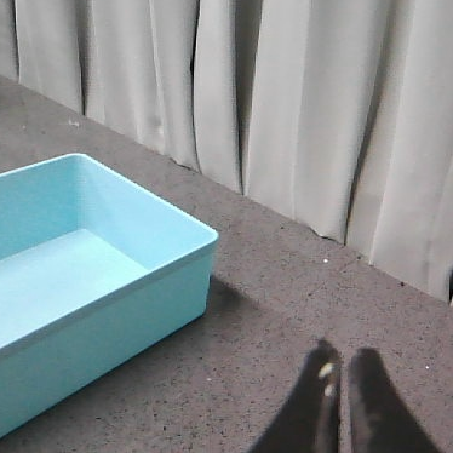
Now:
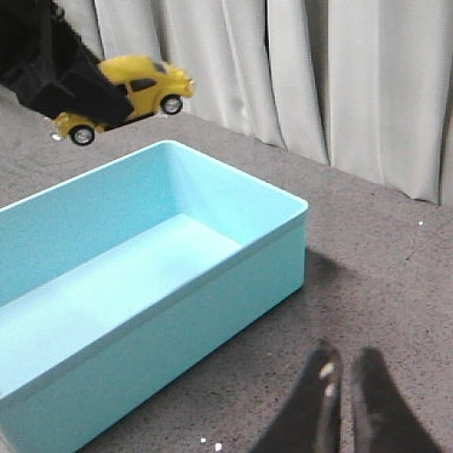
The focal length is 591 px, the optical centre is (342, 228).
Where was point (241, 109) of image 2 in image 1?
[158, 128]
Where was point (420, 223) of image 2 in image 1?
[325, 261]
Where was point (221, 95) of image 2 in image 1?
[138, 111]
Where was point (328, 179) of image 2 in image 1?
[240, 208]
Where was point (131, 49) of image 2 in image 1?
[48, 53]
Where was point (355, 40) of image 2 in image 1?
[280, 80]
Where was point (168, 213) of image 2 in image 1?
[70, 227]
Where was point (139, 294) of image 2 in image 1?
[29, 310]
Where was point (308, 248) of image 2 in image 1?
[213, 276]
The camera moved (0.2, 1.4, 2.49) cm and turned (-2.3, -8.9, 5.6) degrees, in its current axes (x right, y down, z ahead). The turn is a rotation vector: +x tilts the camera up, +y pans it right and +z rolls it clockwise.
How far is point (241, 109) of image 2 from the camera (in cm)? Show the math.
In image 1: (158, 128)
Lens distortion: small
With the camera's turn undone = (158, 128) rotated by (2.3, 8.9, -5.6) degrees = (244, 121)
Parallax in y = 121 - 109 = 12 px
Pixels from centre = 121 - 228 = -107 px
Depth = (focal length * move down - pixels from centre * move ahead) / parallax = (591 * 1.4 - (-107) * 2.49) / 12 = (827.4 - (-266.43)) / 12 = 1093.83 / 12 = 91.2 cm
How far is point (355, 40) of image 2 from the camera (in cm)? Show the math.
In image 1: (280, 80)
Lens distortion: small
With the camera's turn undone = (280, 80) rotated by (2.3, 8.9, -5.6) degrees = (356, 58)
Parallax in y = 58 - 40 = 18 px
Pixels from centre = 58 - 228 = -170 px
Depth = (focal length * move down - pixels from centre * move ahead) / parallax = (591 * 1.4 - (-170) * 2.49) / 18 = (827.4 - (-423.3)) / 18 = 1250.7 / 18 = 69.5 cm
